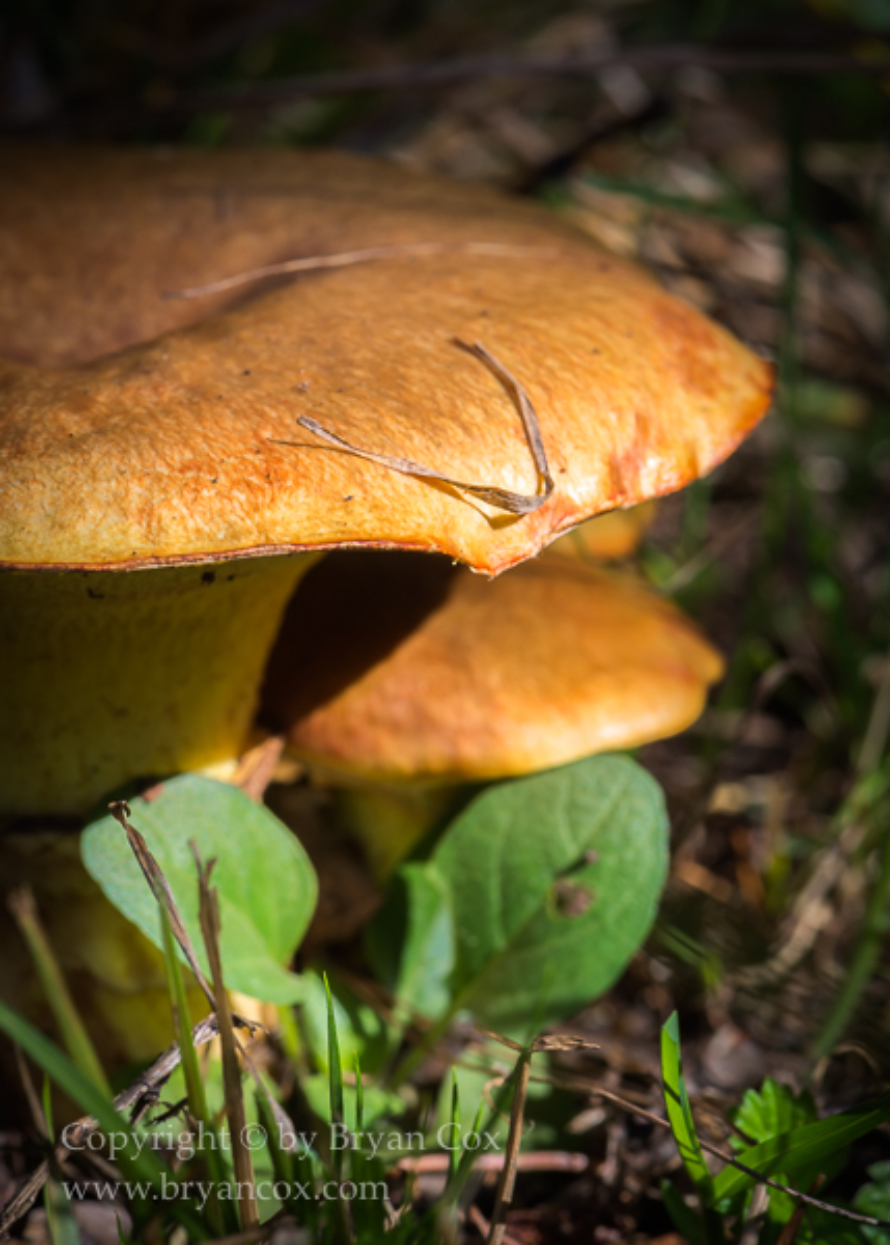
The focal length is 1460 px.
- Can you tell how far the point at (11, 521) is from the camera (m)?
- 0.144 m.
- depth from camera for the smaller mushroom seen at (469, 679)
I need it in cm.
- 20.3 cm.
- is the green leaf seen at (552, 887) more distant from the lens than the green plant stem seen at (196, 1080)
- Yes.
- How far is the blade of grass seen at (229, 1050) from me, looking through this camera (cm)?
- 15.2 cm.
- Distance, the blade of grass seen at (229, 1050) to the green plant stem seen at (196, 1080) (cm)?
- 0.6 cm.
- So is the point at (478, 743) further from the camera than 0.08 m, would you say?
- Yes.
